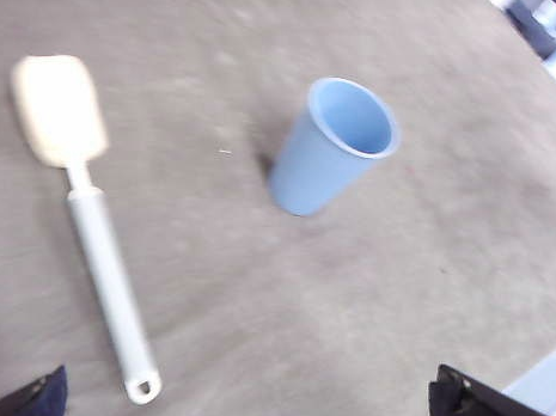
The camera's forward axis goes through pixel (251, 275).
Assuming camera axes x right, y down, z forward, what's the position vector of the cup with respect to the gripper fingertips, in mm?
Answer:
(84, -154, 344)
Compute the offset of the handle from the fingertips (where they meet when closed) in the camera frame, x right, y down, z forward, in mm.
Answer:
(-121, -80, 269)
